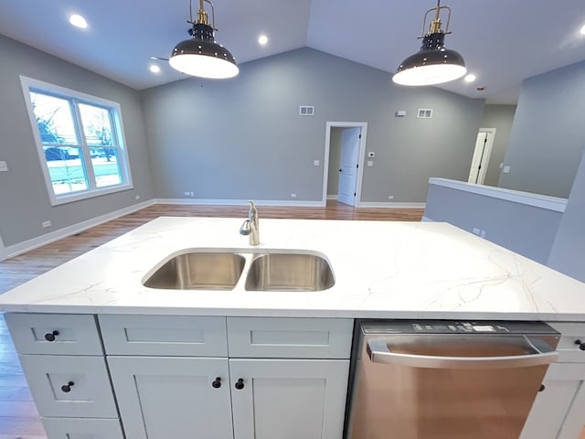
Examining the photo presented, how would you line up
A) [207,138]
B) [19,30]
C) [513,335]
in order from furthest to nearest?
[207,138] → [19,30] → [513,335]

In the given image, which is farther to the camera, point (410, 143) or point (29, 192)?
point (410, 143)

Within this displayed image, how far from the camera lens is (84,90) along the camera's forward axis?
398 cm

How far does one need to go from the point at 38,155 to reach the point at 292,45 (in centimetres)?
481

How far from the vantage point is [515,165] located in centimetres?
429

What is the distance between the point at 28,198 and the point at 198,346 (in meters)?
4.07

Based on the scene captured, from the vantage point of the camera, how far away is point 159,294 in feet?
2.55

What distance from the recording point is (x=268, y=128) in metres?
5.56

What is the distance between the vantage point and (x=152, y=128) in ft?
18.3

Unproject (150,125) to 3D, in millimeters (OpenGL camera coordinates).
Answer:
(-3368, 2220, -5559)

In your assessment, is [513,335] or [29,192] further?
[29,192]

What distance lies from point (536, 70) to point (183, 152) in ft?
22.7

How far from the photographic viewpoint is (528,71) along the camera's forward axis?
12.9 feet

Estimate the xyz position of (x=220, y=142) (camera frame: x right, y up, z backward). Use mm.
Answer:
(-1716, 1847, -5609)

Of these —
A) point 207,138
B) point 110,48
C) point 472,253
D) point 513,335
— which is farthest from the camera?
point 207,138

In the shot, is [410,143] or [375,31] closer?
[375,31]

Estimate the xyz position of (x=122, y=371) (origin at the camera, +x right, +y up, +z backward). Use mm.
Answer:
(-584, -521, -804)

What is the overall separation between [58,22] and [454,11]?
4.97 meters

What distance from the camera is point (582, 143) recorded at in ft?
11.1

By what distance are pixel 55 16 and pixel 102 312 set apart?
3.97m

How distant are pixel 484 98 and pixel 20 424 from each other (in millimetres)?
8218

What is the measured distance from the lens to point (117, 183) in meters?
4.94

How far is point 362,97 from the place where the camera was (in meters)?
5.42
